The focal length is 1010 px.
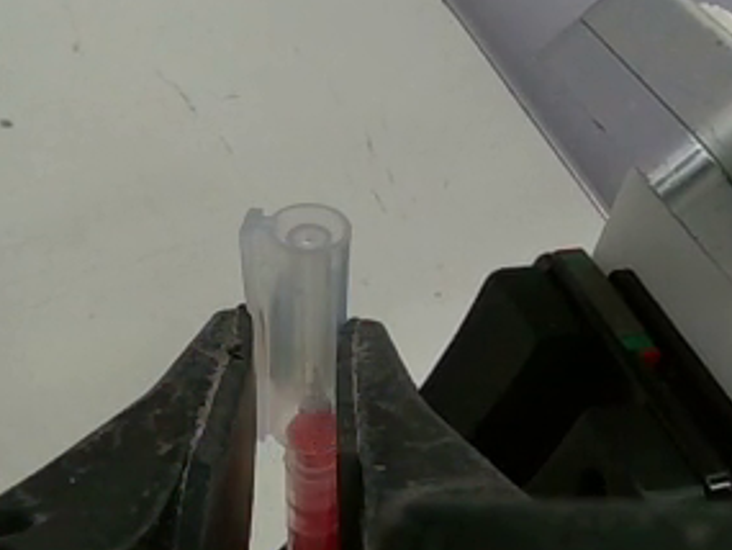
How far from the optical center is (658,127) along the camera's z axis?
0.146m

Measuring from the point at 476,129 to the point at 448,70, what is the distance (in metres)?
0.052

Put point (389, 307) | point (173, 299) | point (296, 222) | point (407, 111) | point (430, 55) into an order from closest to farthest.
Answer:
1. point (296, 222)
2. point (173, 299)
3. point (389, 307)
4. point (407, 111)
5. point (430, 55)

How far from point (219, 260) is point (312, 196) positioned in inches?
3.34

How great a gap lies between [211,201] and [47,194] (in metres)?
0.093

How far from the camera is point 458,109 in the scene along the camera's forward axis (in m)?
0.721

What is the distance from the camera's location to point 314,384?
0.496 feet

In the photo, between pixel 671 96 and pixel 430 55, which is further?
pixel 430 55

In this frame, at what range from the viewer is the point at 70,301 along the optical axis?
1.585ft

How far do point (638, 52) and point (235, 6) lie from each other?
1.740 ft

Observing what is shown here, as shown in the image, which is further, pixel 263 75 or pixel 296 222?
pixel 263 75

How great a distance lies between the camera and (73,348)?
47.2 cm

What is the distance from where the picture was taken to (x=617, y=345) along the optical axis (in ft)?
0.591

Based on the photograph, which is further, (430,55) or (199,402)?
(430,55)

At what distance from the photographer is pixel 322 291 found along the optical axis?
14.0 cm

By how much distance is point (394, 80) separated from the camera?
0.698 meters

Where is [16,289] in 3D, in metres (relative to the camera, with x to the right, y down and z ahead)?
(-0.165, 0.006, 0.471)

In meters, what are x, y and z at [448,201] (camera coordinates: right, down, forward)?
(0.054, -0.049, 0.665)

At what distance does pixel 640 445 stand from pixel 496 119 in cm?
59.5

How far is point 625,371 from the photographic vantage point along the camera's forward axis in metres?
0.176

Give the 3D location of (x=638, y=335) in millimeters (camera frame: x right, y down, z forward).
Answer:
(49, 11, 183)

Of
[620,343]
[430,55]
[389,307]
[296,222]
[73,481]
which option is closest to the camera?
[73,481]

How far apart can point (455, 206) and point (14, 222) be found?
0.292m
